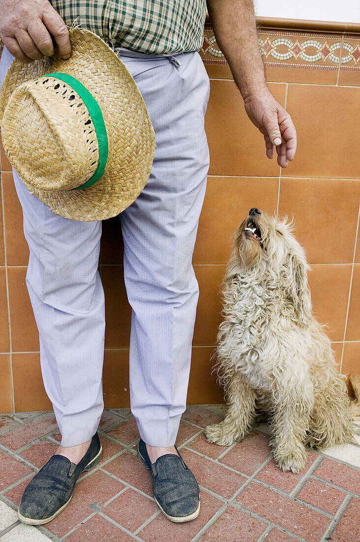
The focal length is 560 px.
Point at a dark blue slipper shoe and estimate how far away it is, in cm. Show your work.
Pixel: (55, 486)
Opposite edges: (21, 520), (98, 438)
Span in pixels = sqrt((98 - 21)**2 + (520 - 438)**2) = 112 px
True span ~ 23.4 cm
Distance = focal length * true span / span in pixels = 560 * 23.4 / 112 = 117.0 cm
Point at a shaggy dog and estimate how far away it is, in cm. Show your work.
Pixel: (277, 347)
Opposite edges: (253, 209), (296, 471)
Span in pixels = sqrt((296 - 253)**2 + (471 - 209)**2) = 266 px
True span ~ 62.9 cm
Distance = focal length * true span / span in pixels = 560 * 62.9 / 266 = 132.4 cm
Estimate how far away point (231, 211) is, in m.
1.473
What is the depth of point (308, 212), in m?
1.503
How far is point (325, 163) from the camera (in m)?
1.477
